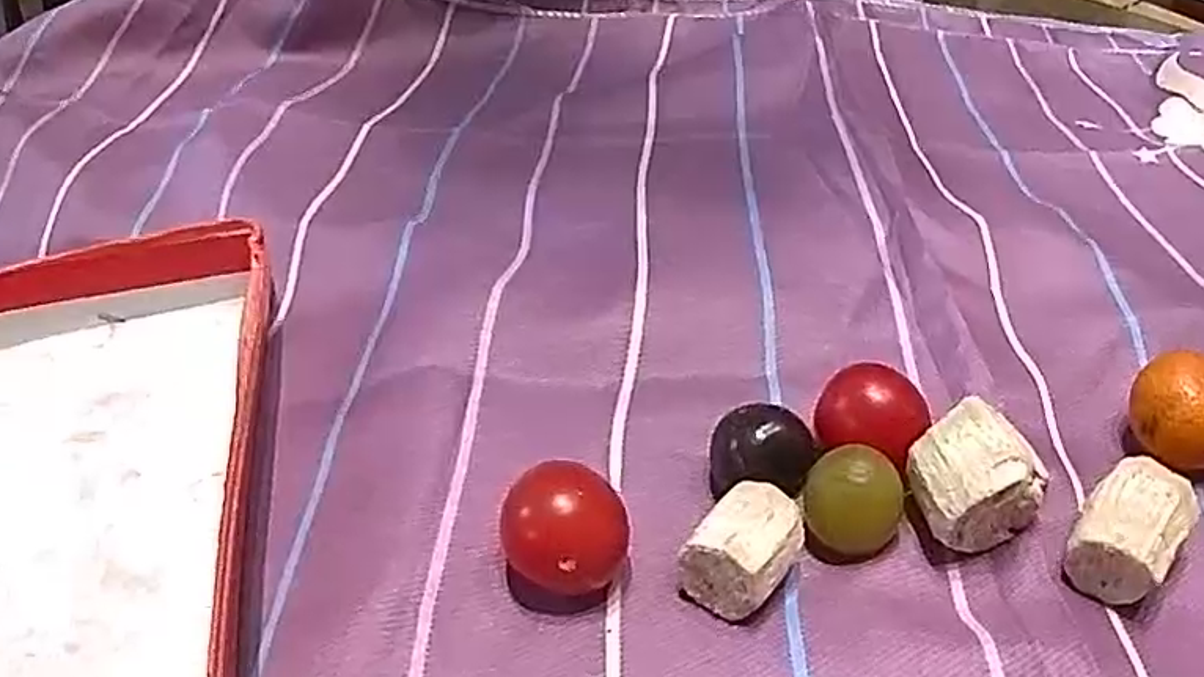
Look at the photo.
(1) What's the minimum gripper opening that fits around the red tomato at (566, 530) in cm?
Solution: 3.0
(2) Let's figure out how wide the green fruit at (852, 501) is. I need it in cm.
Solution: 2.5
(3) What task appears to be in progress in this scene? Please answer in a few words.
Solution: Possibly sorting small objects into a box
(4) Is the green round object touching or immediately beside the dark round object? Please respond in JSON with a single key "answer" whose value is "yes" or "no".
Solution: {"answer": "yes"}
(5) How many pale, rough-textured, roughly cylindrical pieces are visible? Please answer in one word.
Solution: Three
